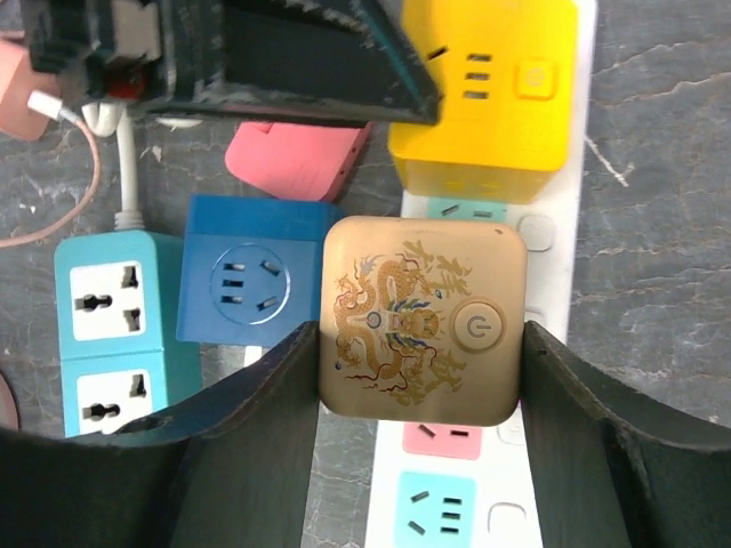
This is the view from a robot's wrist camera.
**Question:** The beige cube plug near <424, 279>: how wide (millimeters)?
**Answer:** Looks like 54 millimeters.

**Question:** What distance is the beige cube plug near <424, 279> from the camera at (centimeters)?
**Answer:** The depth is 13 centimeters.

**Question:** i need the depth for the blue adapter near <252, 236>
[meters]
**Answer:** Close to 0.19 meters.

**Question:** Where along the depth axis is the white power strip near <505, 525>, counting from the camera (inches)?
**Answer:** The depth is 8 inches.

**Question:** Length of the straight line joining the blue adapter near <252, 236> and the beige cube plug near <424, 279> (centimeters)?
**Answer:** About 9 centimeters, straight-line.

